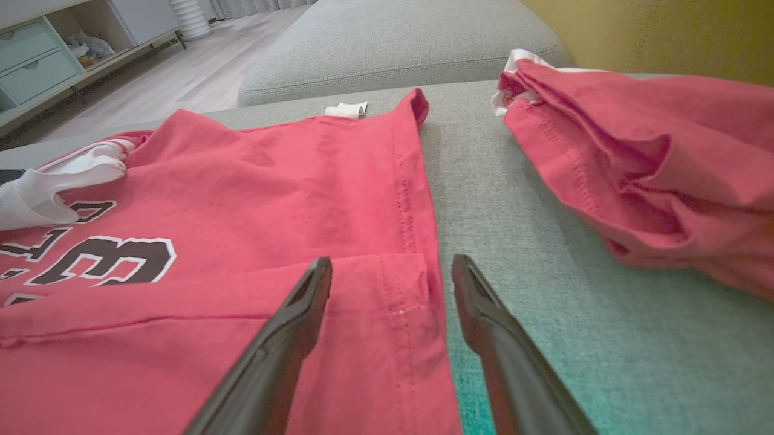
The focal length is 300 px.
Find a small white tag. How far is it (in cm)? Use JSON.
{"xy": [346, 109], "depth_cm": 23.4}
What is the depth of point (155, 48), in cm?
244.5
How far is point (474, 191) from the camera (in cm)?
15.7
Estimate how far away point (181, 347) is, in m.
0.10
